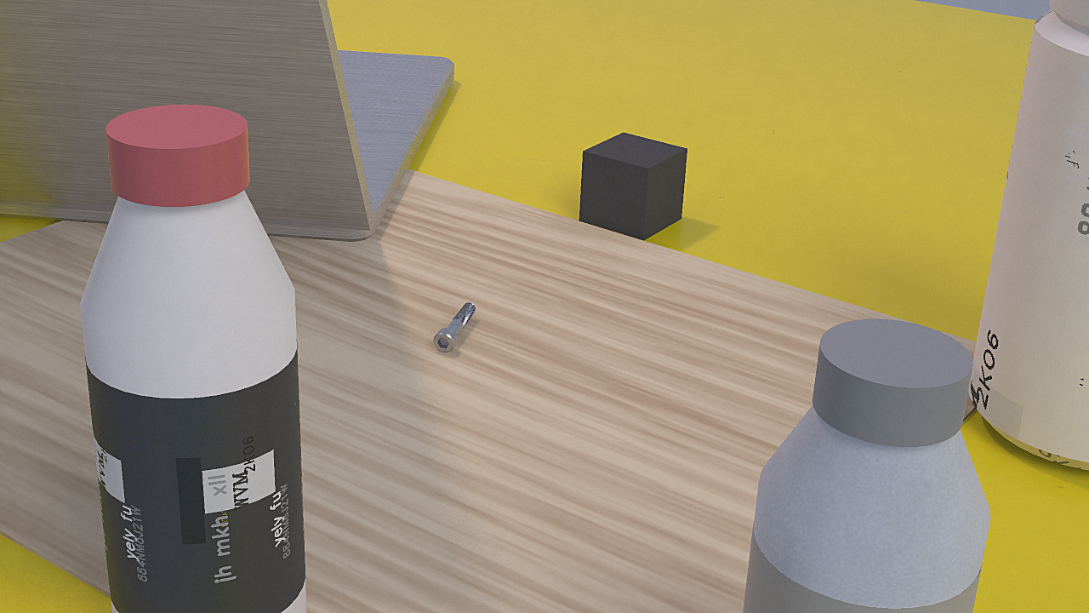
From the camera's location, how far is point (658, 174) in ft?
2.040

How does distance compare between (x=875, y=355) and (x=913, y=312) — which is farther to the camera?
(x=913, y=312)

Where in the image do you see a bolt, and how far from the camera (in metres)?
[453,329], 0.529 metres

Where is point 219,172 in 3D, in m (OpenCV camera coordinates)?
(-0.069, -0.029, 0.319)

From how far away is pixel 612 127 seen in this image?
76.1 centimetres

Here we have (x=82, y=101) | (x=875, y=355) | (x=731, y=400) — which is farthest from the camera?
(x=82, y=101)

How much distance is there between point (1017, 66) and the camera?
35.12 inches

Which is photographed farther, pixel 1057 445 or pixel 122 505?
pixel 1057 445

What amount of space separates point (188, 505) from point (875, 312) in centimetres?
31.2

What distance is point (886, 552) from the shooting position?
11.43 inches

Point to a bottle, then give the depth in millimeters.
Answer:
(874,483), 291 millimeters

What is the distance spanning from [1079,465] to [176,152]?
30.1 centimetres

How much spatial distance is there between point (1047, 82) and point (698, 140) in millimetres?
319

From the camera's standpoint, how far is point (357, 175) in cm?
57.2

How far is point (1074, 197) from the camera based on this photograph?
17.16 inches

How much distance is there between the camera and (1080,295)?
17.47 inches

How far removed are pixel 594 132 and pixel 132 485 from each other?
17.67 inches

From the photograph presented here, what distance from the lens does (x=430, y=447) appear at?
46.7 centimetres

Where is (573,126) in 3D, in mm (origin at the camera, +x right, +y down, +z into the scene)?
(15, -92, 760)
